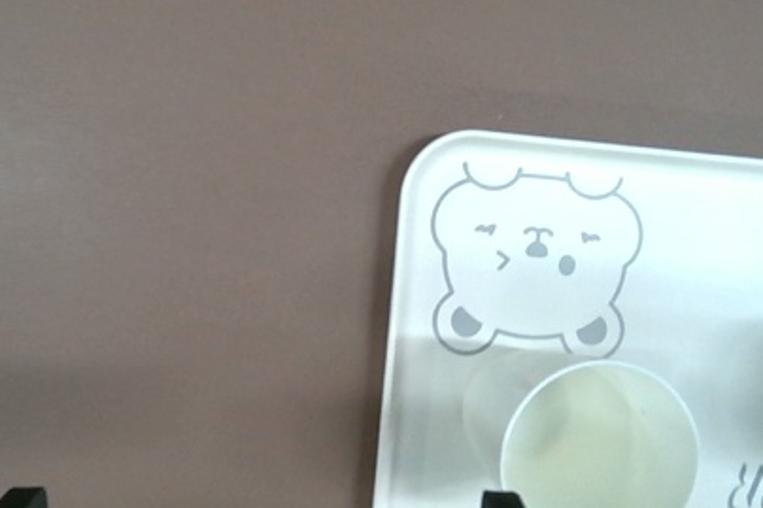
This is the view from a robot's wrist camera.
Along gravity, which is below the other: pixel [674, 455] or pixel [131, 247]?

Pixel [131, 247]

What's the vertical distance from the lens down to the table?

33.8 cm

